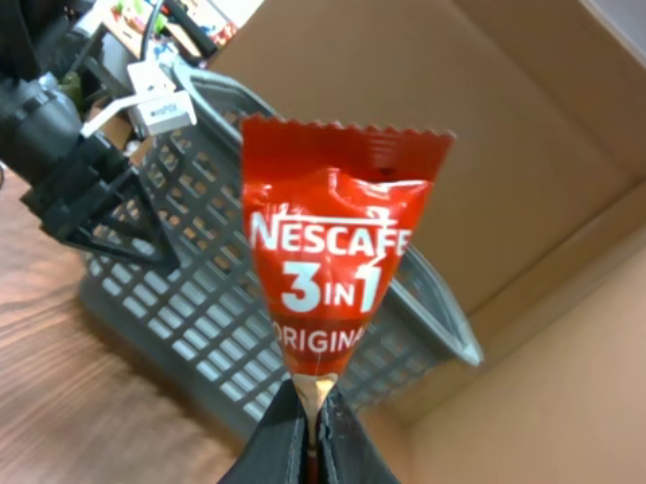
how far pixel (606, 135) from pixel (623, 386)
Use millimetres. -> 424
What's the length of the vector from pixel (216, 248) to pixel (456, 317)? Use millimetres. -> 324
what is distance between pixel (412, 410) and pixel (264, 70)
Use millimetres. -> 732
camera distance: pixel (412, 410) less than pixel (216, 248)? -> no
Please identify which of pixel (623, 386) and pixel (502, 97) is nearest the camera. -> pixel (623, 386)
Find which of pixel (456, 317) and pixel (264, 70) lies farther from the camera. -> pixel (264, 70)
